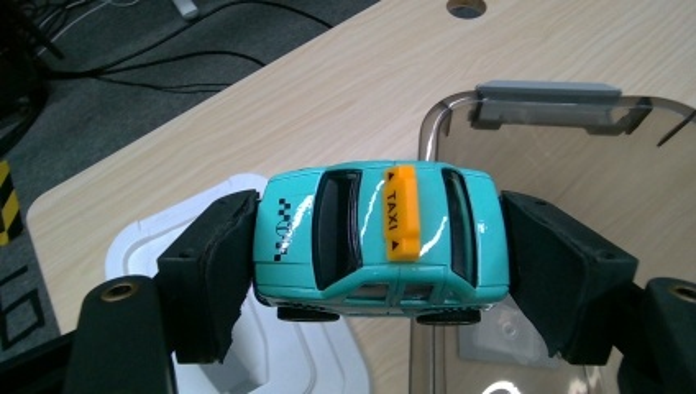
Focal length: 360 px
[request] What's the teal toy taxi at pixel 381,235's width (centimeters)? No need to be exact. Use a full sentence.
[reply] From the image, the width of the teal toy taxi at pixel 381,235 is estimated at 4 centimeters.
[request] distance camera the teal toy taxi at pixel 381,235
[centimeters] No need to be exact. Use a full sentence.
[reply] Looking through the camera, the teal toy taxi at pixel 381,235 is about 8 centimeters away.
